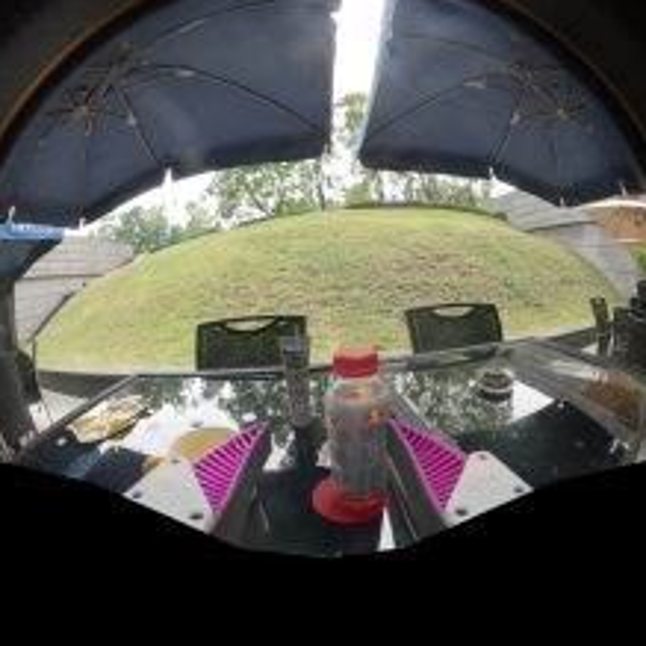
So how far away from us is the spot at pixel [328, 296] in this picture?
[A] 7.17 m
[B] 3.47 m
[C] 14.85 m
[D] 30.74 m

B

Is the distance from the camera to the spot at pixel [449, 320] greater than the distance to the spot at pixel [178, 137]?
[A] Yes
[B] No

B

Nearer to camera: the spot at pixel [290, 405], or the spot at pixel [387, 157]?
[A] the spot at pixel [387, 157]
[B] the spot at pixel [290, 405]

B

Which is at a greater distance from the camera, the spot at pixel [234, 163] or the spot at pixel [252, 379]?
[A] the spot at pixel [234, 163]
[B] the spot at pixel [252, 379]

A

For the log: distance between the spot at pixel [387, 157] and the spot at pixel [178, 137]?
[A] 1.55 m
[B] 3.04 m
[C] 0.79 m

A

